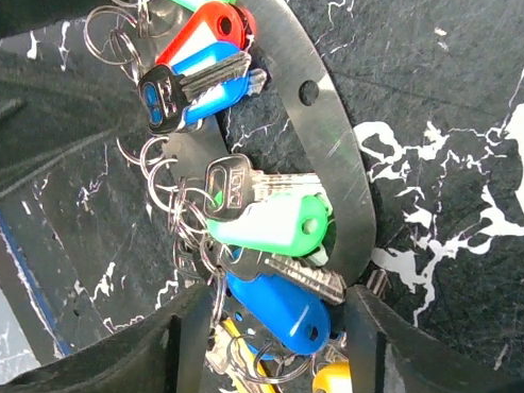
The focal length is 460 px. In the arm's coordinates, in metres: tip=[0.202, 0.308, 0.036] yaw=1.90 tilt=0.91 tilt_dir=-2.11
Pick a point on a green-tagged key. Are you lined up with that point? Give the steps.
Green-tagged key: at (281, 224)
Where the gripper would land if it went straight down: (298, 284)
Gap right in the image: about -0.007 m
Gap up in the image: about 0.020 m
Image right, in the arm's axes = (cos(yaw), sin(yaw)) = (cos(1.90), sin(1.90)) = (-0.323, 0.946)
Image up, in the arm's axes = (-sin(yaw), cos(yaw)) = (-0.946, -0.323)
Move = gap right * image right + gap up * image up = -0.007 * (-0.323, 0.946) + 0.020 * (-0.946, -0.323) = (-0.017, -0.013) m
Goal = tip + move = (0.202, 0.308) + (-0.017, -0.013) = (0.185, 0.295) m
Length of the move = sqrt((-0.017)^2 + (-0.013)^2) = 0.021 m
Lined up (within 0.02 m)? 0.021 >= 0.02, so no
